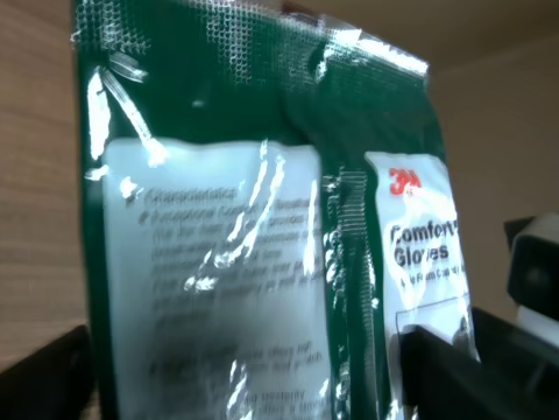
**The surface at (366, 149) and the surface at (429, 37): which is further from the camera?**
the surface at (429, 37)

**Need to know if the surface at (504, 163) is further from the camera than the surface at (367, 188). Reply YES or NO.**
YES

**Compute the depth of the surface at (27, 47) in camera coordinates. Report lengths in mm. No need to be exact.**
about 332 mm

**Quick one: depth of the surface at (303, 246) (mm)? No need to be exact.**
about 81 mm

